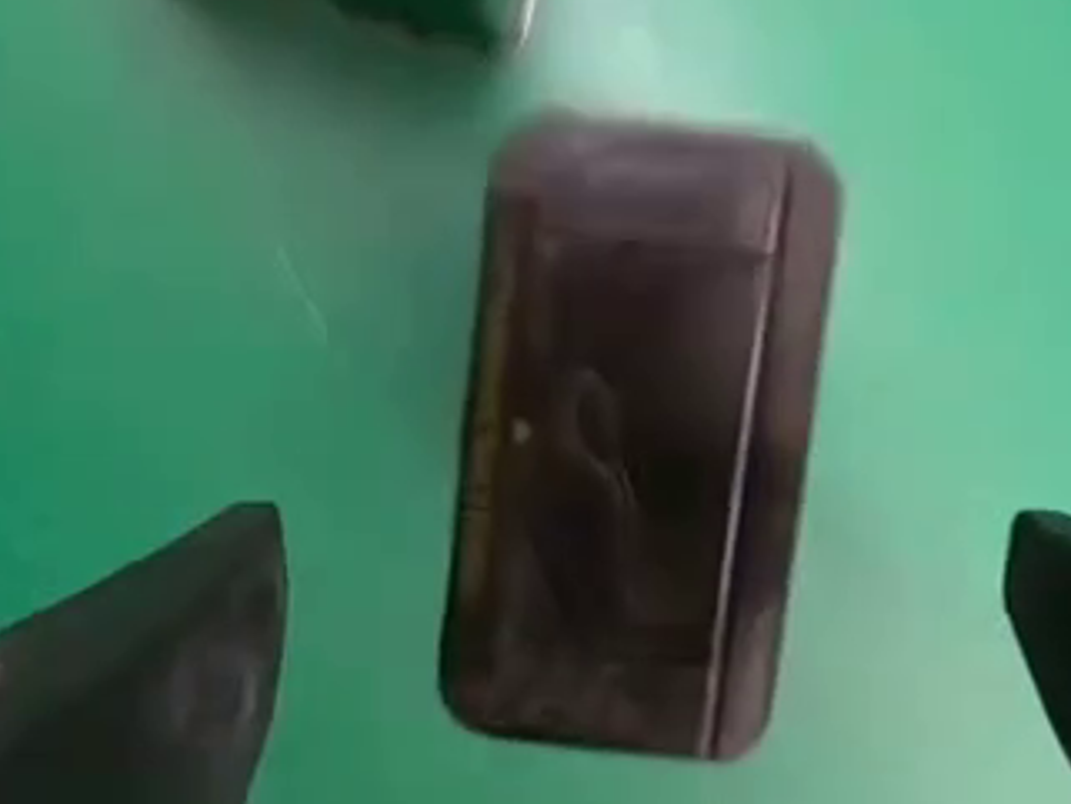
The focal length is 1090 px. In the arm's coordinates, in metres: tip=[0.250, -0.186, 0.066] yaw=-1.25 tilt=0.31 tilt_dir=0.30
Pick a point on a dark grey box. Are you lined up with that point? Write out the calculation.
Dark grey box: at (638, 438)
Spot straight below the gripper: (659, 552)
Error right in the image ≈ -0.003 m
Error up in the image ≈ 0.013 m
Image right, in the arm's axes = (cos(yaw), sin(yaw)) = (cos(-1.25), sin(-1.25)) = (0.315, -0.949)
Image up, in the arm's axes = (-sin(yaw), cos(yaw)) = (0.949, 0.315)
Move = error right × image right + error up × image up = -0.003 × (0.315, -0.949) + 0.013 × (0.949, 0.315) = (0.011, 0.007) m
Target = tip + move = (0.250, -0.186) + (0.011, 0.007) = (0.261, -0.179) m
Distance to move = √(0.011² + 0.007²) = 0.013 m
Lined up (within 0.02 m)? 0.013 < 0.02, so yes
